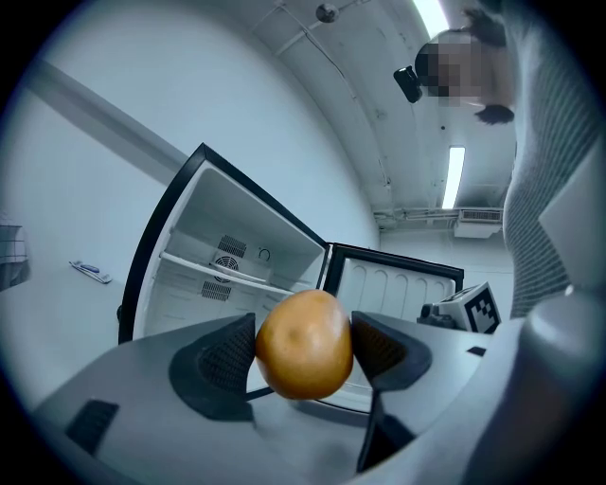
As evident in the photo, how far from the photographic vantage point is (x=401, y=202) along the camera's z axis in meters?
2.713

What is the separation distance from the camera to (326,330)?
74 mm

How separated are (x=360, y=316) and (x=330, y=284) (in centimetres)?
31.2

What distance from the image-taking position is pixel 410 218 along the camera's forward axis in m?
2.846

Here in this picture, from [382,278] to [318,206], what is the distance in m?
1.216

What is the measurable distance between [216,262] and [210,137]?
0.819 meters

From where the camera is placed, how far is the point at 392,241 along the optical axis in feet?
11.339

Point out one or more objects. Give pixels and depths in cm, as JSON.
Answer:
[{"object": "fruit", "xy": [304, 344], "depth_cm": 6.7}]

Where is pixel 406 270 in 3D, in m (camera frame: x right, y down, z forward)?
(0.289, 0.080, 0.350)

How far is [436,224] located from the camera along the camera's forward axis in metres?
2.817

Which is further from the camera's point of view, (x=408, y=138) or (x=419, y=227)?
(x=419, y=227)

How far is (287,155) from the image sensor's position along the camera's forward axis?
1142 mm

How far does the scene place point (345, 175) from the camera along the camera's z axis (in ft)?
6.640

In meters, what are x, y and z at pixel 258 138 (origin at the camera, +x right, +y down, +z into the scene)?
(-0.350, -0.783, 0.912)

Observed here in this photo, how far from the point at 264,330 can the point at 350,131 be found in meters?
2.467

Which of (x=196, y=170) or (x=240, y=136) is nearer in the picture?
(x=196, y=170)

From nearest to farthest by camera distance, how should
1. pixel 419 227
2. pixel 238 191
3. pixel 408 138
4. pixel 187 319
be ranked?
pixel 238 191
pixel 187 319
pixel 408 138
pixel 419 227

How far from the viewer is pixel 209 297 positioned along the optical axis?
14.40 inches
